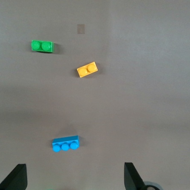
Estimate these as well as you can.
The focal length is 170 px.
- What's the depth to the yellow block at [87, 69]? I need it in centimetres.
- ~52.5 centimetres
- What's the depth to the green two-stud brick at [42, 45]? I need it in centimetres.
- ~50.0 centimetres
- What's the depth to the blue three-stud brick at [65, 144]? I need it in centimetres.
- ~59.0 centimetres
- does the gripper need to shift left to line up with the green two-stud brick at [42, 45]
True or false?
- true
- Right or left: which way to slide the gripper toward the blue three-stud brick at [65, 144]?
- left
